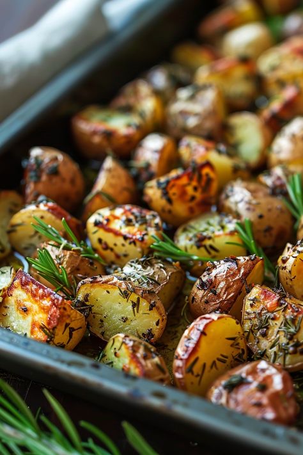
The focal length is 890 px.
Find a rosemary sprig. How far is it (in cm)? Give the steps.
Location: (65, 242)
Endpoints: (32, 223), (104, 262)
Span in the image = √((104 − 32)² + (262 − 223)²) = 82 px
Real span ≈ 4.0 cm
Distance = focal length × real span / span in the image = 890 × 4.0 / 82 = 43.4 cm
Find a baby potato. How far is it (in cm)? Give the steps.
Location: (122, 308)
Endpoints: (77, 289), (165, 326)
Span in the image = √((165 − 77)² + (326 − 289)²) = 95 px
Real span ≈ 4.3 cm
Distance = focal length × real span / span in the image = 890 × 4.3 / 95 = 40.3 cm
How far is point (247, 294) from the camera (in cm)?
39.3
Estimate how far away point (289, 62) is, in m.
0.564
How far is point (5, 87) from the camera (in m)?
0.512
